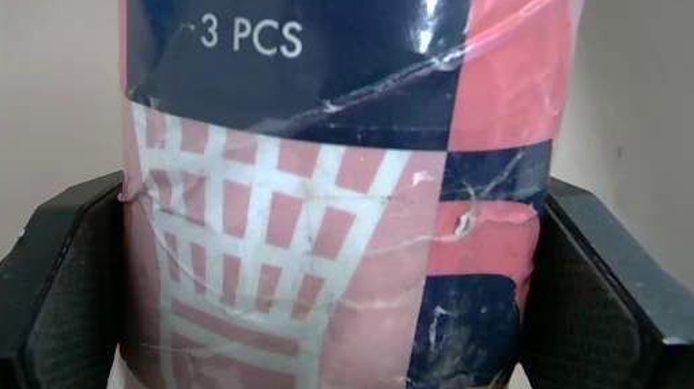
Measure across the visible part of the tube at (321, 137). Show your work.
Physical span ≈ 5.3 cm
Endpoints: (126, 136), (551, 140)
Apparent span = √((551 - 126)² + (140 - 136)²) = 425 px
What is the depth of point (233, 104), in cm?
6.1
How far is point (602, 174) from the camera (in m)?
0.134
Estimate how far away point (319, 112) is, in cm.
5.9
